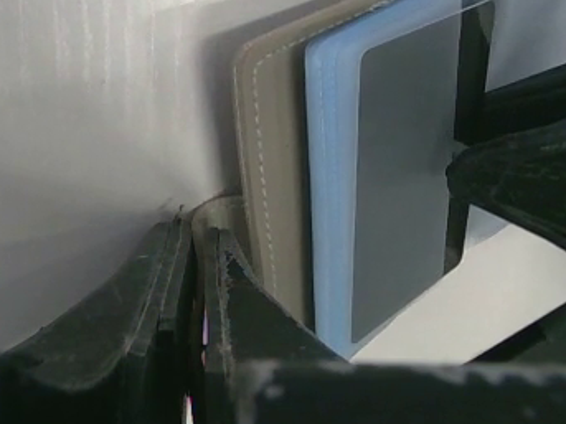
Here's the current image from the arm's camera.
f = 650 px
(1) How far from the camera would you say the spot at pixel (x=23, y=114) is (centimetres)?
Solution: It's roughly 11.3 cm from the lens.
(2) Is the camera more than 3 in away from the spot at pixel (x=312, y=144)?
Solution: Yes.
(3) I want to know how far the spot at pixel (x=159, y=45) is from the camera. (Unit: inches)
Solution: Looks like 4.9 in.
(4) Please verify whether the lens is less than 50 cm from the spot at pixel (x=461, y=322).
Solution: Yes.
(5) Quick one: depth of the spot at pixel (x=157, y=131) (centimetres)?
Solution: I'd say 13.3 cm.
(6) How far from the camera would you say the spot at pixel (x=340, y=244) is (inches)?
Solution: It's 6.3 in away.
